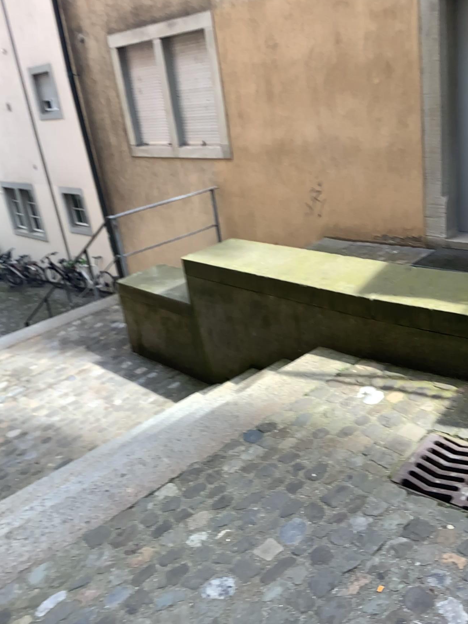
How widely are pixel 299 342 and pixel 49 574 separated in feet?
6.23

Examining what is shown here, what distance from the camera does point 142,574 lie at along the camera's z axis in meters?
1.99

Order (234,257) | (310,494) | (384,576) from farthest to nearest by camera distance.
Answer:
1. (234,257)
2. (310,494)
3. (384,576)

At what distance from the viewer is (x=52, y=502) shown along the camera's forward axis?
2429 millimetres

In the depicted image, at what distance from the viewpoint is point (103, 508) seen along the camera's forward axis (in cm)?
234

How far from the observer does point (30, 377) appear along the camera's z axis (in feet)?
16.3

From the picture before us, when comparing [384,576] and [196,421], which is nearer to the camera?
[384,576]

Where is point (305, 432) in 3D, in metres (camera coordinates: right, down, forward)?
(0.32, 0.53, 2.61)

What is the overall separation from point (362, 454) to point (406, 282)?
105 cm

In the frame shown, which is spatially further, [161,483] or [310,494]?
[161,483]

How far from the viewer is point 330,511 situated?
2128mm

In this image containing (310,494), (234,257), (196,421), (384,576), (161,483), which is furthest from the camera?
(234,257)

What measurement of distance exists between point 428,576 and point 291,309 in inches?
71.8

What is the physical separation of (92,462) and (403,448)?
156 centimetres

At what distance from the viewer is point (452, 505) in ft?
6.82

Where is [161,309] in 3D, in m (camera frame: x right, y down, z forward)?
(-0.57, -0.02, 4.54)

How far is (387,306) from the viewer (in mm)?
2910

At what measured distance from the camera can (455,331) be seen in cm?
267

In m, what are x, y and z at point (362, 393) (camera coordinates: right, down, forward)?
(0.62, 0.39, 2.82)

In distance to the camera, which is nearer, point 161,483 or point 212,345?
point 161,483

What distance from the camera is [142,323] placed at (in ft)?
15.8

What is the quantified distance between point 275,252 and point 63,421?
76.4 inches

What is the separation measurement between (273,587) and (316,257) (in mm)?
2289
